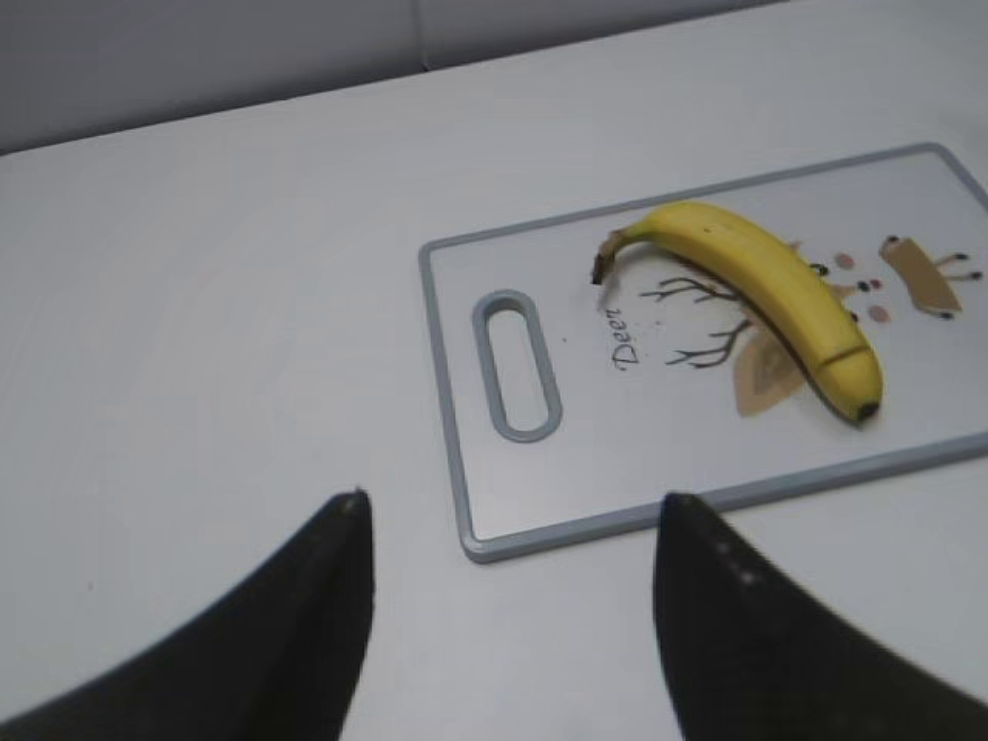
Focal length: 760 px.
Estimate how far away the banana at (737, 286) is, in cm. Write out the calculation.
Real span: about 16.0 cm
Edge pixels: (627, 227), (878, 363)
Span in pixels = sqrt((878 - 627)^2 + (363 - 227)^2) = 285 px
Distance = focal length * real span / span in pixels = 760 * 16.0 / 285 = 42.7 cm
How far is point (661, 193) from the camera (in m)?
0.52
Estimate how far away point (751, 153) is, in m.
0.54
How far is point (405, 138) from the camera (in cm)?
59.3
